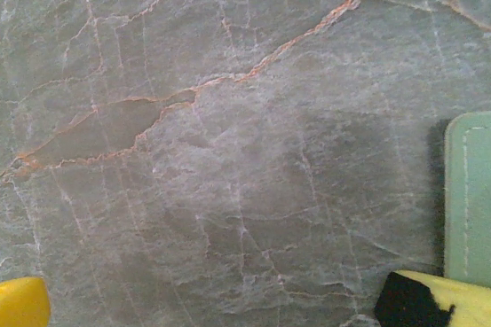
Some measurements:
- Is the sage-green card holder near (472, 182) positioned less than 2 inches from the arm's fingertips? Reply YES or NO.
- NO
